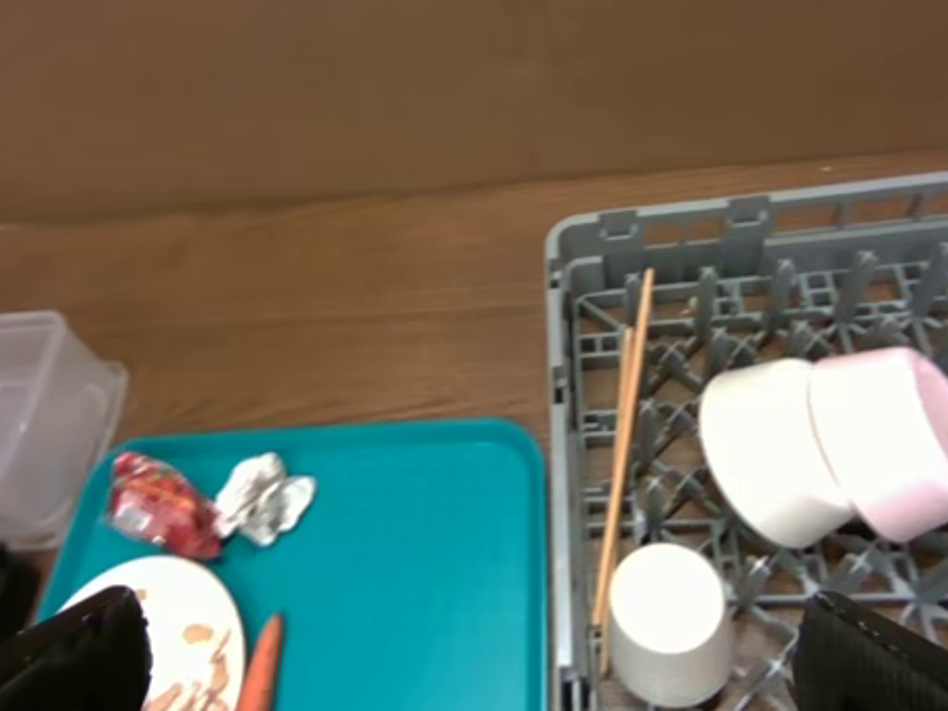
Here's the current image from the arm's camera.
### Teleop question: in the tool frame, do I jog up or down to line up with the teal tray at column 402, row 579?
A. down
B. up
A

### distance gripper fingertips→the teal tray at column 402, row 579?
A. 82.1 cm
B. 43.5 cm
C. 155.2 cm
B

